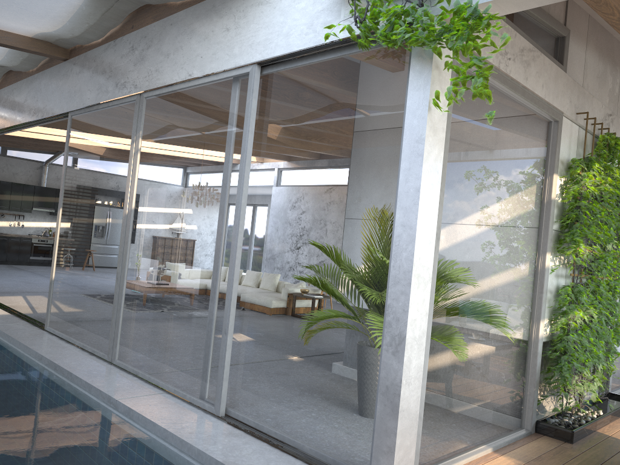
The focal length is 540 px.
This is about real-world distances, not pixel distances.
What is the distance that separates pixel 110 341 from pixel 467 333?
3.59m

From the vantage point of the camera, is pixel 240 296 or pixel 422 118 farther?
pixel 240 296

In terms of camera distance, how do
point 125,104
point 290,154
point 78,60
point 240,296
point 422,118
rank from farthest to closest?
point 78,60 > point 125,104 > point 240,296 > point 290,154 > point 422,118

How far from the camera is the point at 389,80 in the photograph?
3.34m

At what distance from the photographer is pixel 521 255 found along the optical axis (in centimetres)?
414

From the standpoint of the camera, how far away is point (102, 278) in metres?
5.69

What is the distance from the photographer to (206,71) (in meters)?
4.61

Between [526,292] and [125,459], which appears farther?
[526,292]

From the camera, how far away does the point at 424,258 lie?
3.07 meters

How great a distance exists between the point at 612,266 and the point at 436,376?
2596mm

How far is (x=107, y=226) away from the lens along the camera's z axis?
5709 millimetres

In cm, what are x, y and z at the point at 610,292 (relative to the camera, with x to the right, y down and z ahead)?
(279, 56, 499)

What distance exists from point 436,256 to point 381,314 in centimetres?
48

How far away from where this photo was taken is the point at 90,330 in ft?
18.9

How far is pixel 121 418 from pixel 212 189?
1894 mm

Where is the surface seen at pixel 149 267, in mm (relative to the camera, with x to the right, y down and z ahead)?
(-1504, 331, 5023)

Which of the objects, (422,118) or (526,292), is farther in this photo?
(526,292)

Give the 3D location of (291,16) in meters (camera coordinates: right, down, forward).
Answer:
(-0.13, -1.57, 3.89)

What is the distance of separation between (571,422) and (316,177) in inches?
118

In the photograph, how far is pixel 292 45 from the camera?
3860mm

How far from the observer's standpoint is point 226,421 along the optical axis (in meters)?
4.01

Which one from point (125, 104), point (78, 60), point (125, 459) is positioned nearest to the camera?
point (125, 459)

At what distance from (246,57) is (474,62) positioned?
2.09 metres
